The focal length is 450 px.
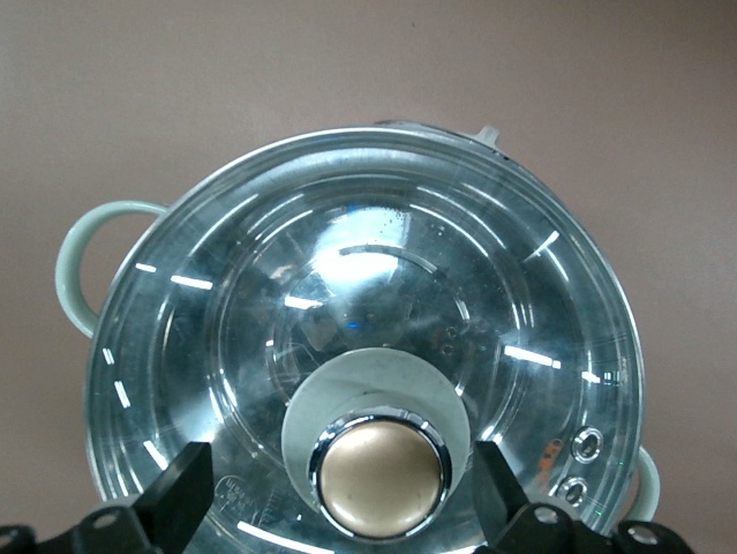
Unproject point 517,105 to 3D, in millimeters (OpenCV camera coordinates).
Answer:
(107, -123, 319)

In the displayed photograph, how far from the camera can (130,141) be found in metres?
0.316

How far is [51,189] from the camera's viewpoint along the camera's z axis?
0.318m

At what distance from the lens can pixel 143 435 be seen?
209mm

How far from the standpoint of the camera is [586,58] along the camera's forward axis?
31.7cm

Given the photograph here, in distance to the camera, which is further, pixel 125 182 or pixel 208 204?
pixel 125 182

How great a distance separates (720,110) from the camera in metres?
0.322

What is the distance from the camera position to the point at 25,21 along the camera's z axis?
306 mm

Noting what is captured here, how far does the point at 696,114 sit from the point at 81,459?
52.5 cm

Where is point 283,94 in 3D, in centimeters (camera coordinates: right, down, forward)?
(-6.0, -12.8, 31.5)

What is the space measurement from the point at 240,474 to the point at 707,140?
391mm

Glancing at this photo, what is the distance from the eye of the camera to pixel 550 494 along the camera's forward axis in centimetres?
20.2

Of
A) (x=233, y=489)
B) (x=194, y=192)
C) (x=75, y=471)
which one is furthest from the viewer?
(x=75, y=471)

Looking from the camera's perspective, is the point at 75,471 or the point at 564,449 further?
the point at 75,471

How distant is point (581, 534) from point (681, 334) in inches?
12.08

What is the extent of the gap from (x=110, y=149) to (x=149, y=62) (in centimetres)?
6.6

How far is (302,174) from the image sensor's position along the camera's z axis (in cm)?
19.7

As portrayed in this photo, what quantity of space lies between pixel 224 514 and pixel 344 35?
0.309m

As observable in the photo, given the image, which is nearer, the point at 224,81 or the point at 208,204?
the point at 208,204

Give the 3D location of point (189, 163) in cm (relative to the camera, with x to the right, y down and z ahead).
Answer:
(-12.7, -8.1, 31.8)

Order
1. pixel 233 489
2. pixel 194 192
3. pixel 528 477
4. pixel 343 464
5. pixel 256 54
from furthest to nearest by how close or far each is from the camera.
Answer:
pixel 256 54
pixel 233 489
pixel 528 477
pixel 194 192
pixel 343 464

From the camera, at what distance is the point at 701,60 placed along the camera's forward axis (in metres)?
0.318

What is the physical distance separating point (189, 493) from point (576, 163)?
317mm
